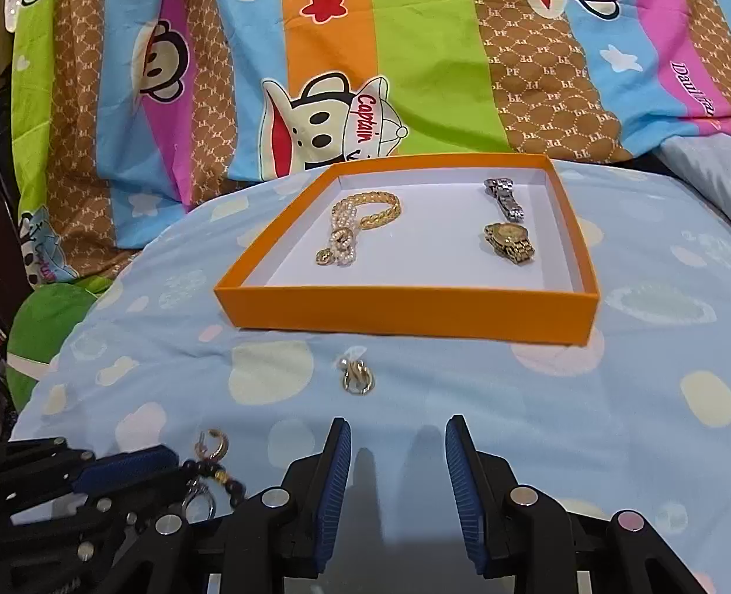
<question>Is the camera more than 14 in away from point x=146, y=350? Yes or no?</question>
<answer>no</answer>
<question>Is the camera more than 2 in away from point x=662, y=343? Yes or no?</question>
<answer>yes</answer>
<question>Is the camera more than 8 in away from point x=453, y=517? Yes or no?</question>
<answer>no</answer>
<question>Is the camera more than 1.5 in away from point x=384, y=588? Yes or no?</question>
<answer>yes</answer>
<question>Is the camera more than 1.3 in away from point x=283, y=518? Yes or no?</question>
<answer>yes</answer>
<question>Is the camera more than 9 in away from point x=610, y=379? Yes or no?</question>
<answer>no</answer>
